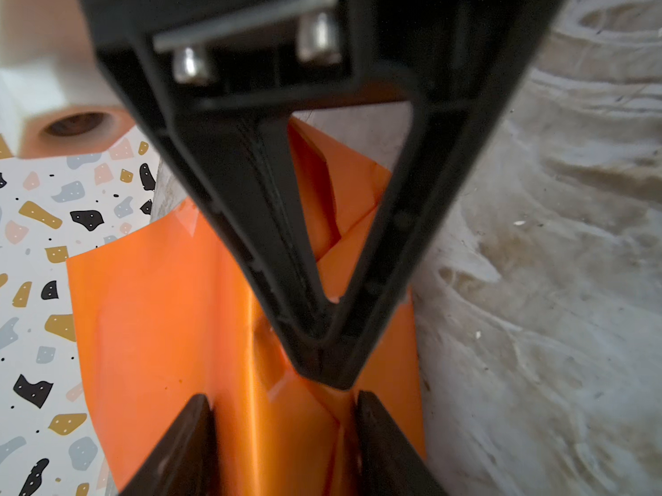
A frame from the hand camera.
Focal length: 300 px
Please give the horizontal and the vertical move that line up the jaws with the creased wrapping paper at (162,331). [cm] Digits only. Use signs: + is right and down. -5, +0
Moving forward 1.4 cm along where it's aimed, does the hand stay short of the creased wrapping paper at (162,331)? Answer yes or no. yes
